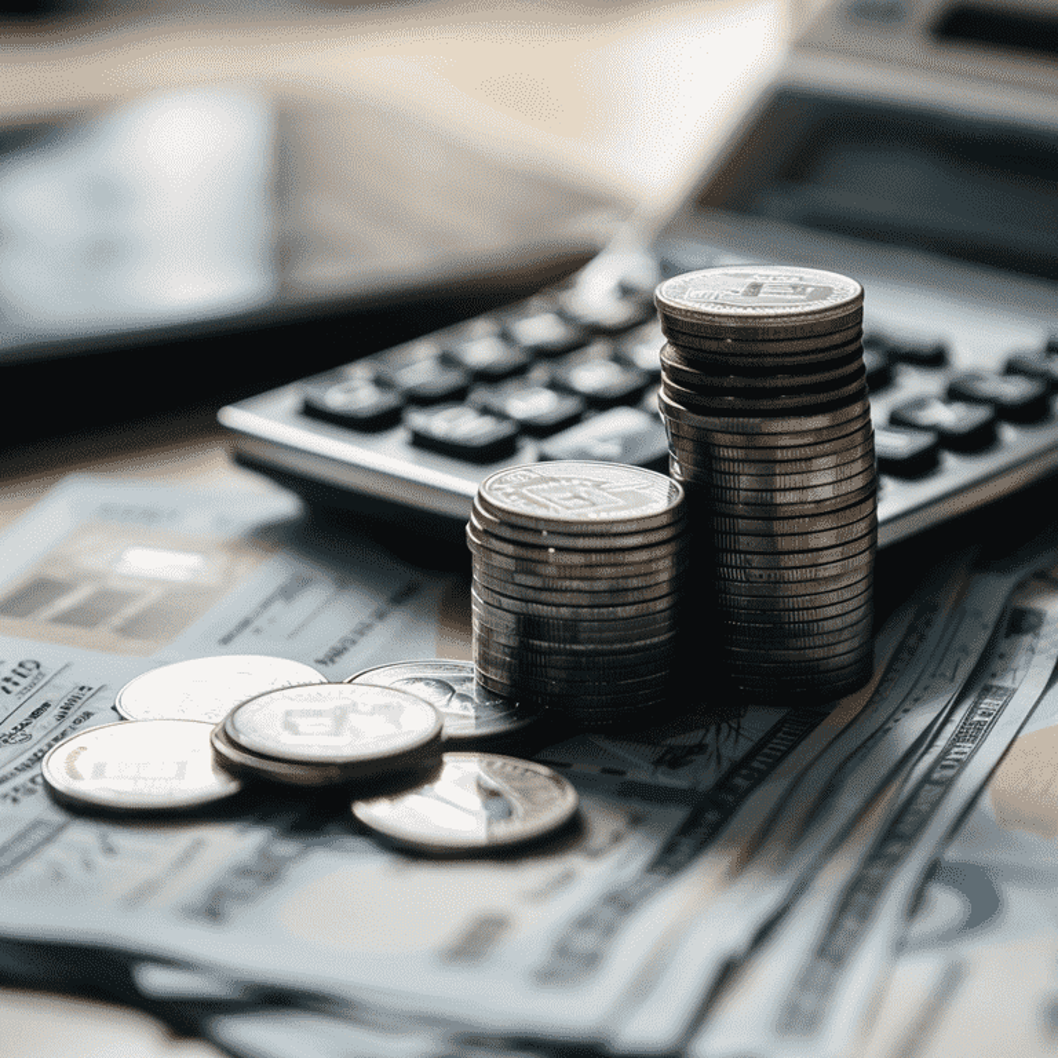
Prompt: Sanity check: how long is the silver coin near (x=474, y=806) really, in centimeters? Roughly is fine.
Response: roughly 2 centimeters

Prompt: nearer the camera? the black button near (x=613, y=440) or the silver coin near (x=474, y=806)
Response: the silver coin

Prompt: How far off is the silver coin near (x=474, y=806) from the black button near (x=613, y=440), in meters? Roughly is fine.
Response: roughly 0.08 meters

